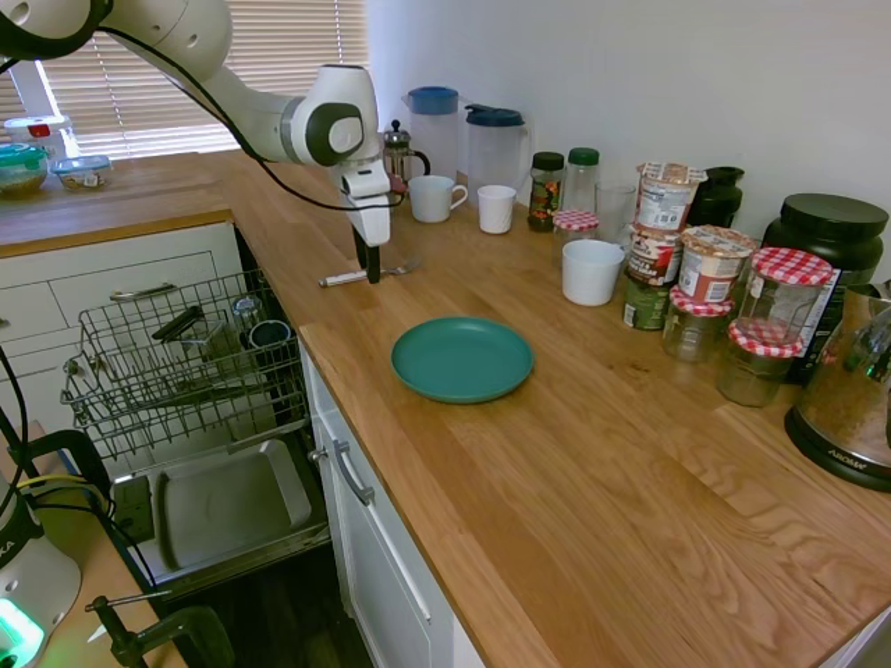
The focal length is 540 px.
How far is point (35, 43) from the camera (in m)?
0.393
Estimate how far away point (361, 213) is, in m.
0.821
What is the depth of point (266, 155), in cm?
78.7
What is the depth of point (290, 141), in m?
0.738
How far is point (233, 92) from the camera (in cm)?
72.4
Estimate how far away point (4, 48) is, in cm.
39.2
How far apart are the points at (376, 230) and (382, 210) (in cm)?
3.1
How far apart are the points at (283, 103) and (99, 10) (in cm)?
33.2
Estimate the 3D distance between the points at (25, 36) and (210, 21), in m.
0.198
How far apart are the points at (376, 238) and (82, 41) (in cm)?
46.6
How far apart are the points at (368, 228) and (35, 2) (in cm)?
49.2
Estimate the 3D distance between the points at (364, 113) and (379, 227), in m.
0.168
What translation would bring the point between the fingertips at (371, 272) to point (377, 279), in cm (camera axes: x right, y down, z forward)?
1.7, 1.7, -3.6
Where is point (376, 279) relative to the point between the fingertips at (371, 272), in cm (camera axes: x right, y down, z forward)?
1.5, 1.7, -3.8
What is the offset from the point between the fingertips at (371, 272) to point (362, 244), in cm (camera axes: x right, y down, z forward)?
-1.6, -5.2, 0.3
